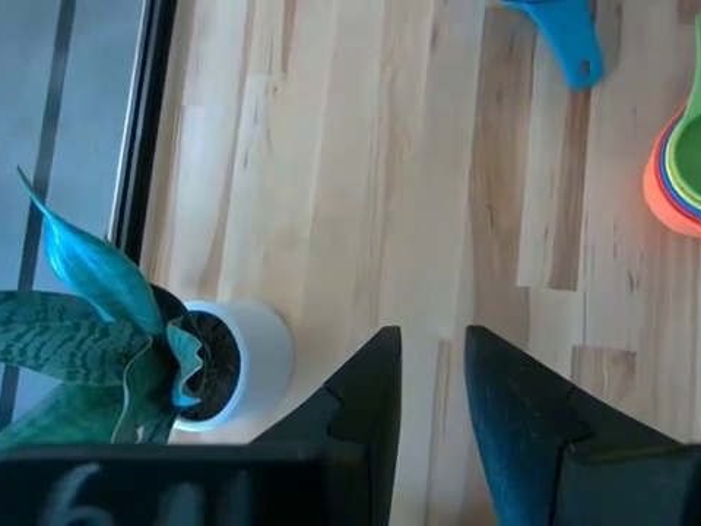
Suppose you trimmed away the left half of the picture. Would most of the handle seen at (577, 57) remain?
yes

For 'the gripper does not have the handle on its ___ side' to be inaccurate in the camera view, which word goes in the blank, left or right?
right

